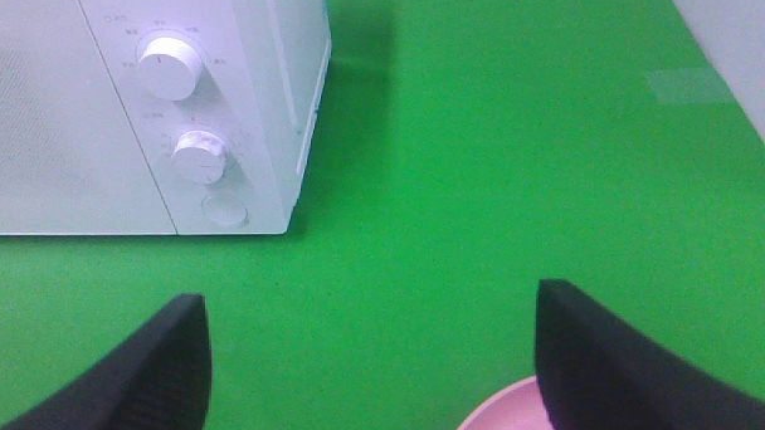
Input: How far do I shift left or right to line up with the round button seen at column 170, row 66? Report lengths in centimetres. Positive means right.
Output: -11.1
Input: If the hand keeps moving straight where it points, how far until the fingertips are level with the round button seen at column 170, row 66? Report lengths in centimetres.
Output: 27.9
